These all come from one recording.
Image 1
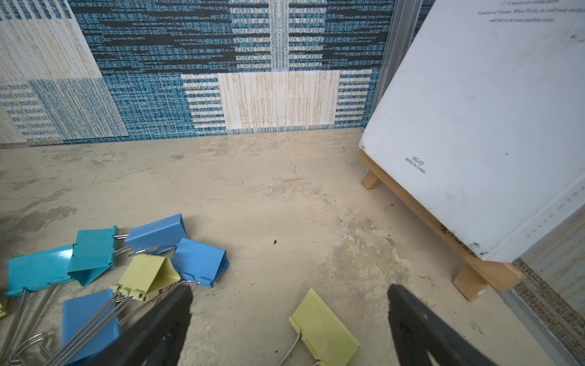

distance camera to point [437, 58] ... 203 mm
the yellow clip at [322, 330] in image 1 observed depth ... 178 mm
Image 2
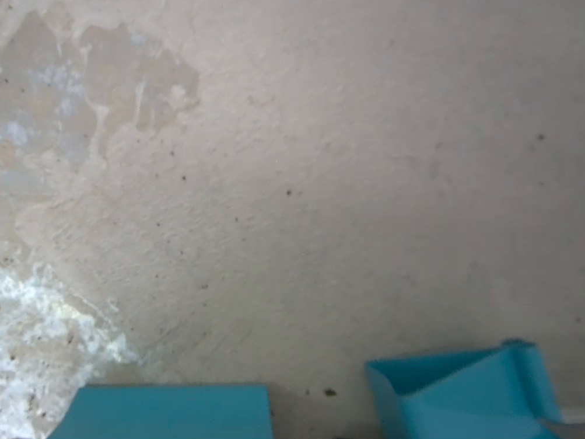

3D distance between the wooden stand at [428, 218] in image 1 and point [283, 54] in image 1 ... 369 mm
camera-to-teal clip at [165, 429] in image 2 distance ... 81 mm
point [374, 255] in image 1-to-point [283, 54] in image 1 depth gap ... 176 mm
